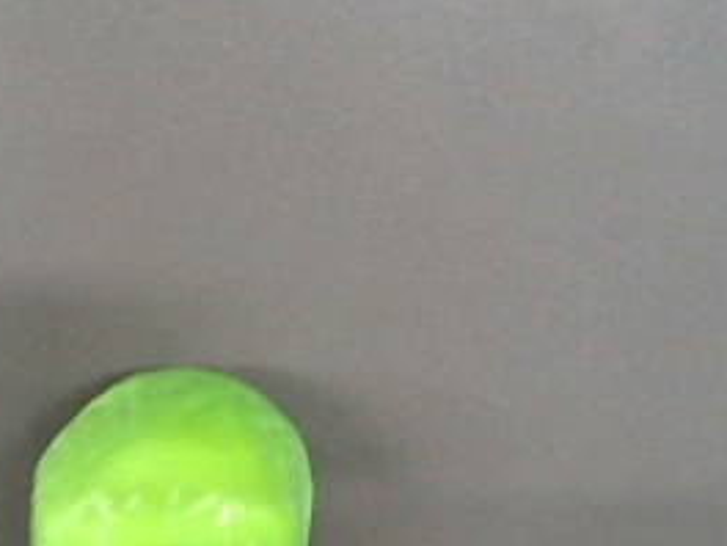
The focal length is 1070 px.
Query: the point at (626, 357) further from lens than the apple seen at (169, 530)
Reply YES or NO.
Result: YES
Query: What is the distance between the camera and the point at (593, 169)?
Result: Estimated at 12.0 inches.
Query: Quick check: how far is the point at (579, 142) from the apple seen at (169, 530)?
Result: Straight line: 6.1 inches.
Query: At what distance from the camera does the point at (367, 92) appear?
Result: Around 11.5 inches.
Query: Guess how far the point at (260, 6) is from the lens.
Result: 11.2 inches or so.
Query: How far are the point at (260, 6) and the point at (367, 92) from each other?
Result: Approximately 1.4 inches.
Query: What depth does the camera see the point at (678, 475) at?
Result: About 12.8 inches from the camera.
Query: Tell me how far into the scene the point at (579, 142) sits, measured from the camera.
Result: Around 11.9 inches.
